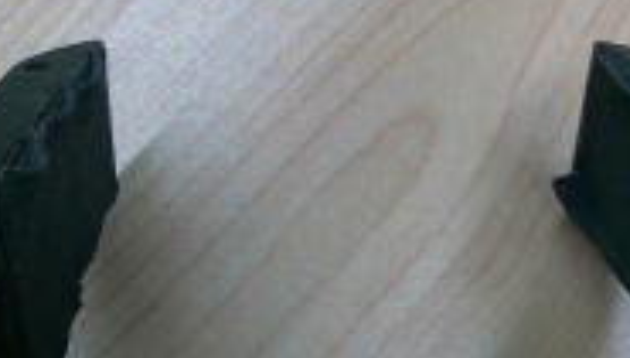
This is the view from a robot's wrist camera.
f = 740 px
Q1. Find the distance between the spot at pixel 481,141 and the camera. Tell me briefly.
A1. Roughly 11.1 centimetres.

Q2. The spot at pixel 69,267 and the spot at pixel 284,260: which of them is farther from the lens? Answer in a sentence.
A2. The spot at pixel 284,260 is the farther one.

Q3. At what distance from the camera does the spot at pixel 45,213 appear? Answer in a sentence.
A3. It's about 7.3 centimetres away.

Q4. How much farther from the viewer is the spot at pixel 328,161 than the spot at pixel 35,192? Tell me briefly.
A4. Roughly 4.0 centimetres farther from the camera.

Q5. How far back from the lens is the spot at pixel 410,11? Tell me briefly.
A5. Depth: 11.9 centimetres.

